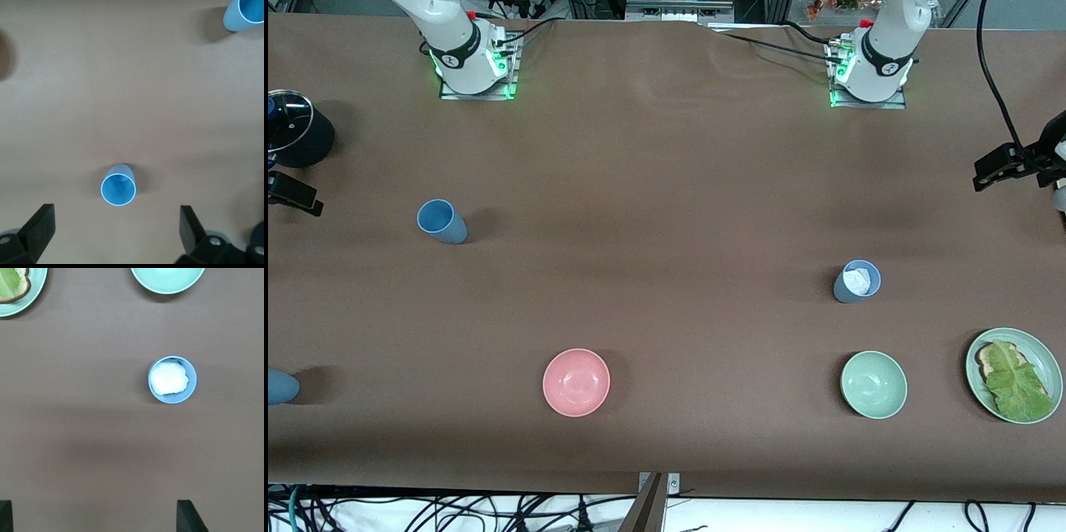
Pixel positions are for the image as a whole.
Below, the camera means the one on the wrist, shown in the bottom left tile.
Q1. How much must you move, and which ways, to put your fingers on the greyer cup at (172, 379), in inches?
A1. 4.9 inches right, 2.7 inches up and 15.0 inches forward.

